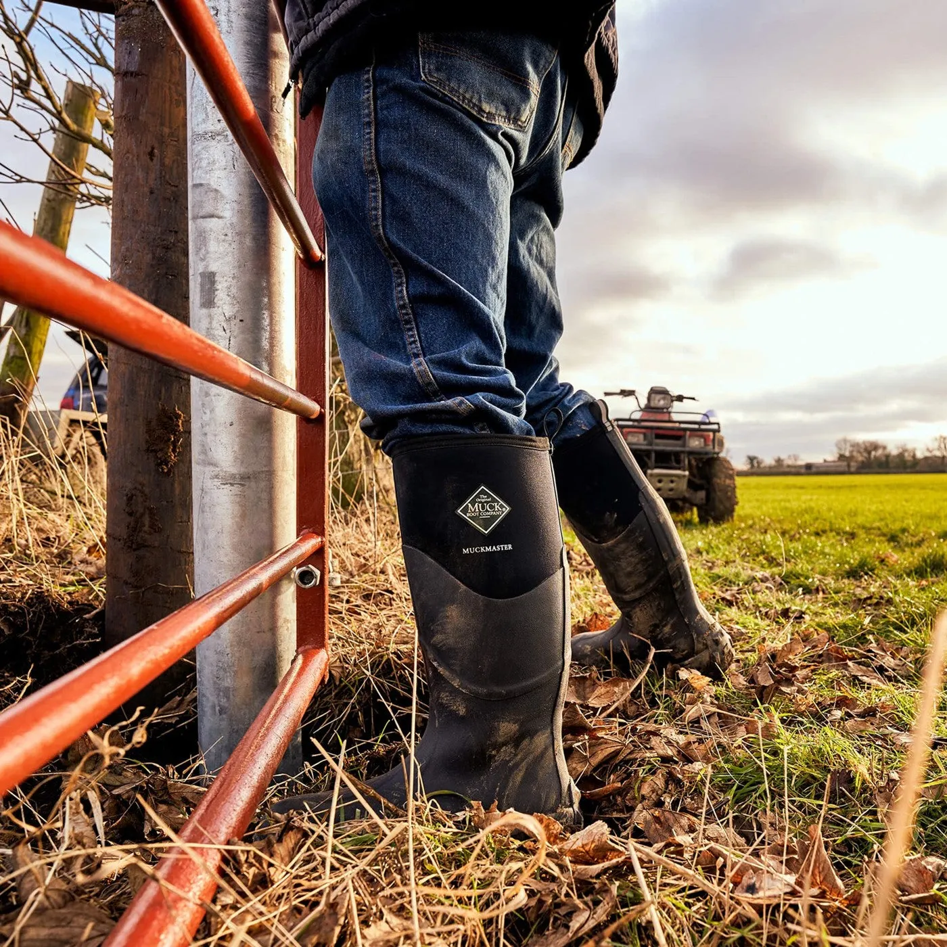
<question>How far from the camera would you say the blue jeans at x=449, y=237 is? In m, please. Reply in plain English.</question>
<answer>From where the picture was taken, the blue jeans at x=449, y=237 are about 1.138 metres away.</answer>
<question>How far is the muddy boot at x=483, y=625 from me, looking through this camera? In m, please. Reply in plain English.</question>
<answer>The estimated depth of the muddy boot at x=483, y=625 from the camera is 1.186 metres.</answer>
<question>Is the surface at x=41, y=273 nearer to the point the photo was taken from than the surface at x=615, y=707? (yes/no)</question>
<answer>yes</answer>
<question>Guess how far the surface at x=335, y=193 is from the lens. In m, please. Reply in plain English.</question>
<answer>The surface at x=335, y=193 sits 1.167 metres from the camera.</answer>
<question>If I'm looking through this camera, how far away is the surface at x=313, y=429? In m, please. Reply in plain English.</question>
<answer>The photo places the surface at x=313, y=429 at a depth of 1.461 metres.</answer>
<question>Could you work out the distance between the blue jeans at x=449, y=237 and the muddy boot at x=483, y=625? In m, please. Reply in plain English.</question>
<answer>The blue jeans at x=449, y=237 and the muddy boot at x=483, y=625 are 0.470 metres apart.</answer>
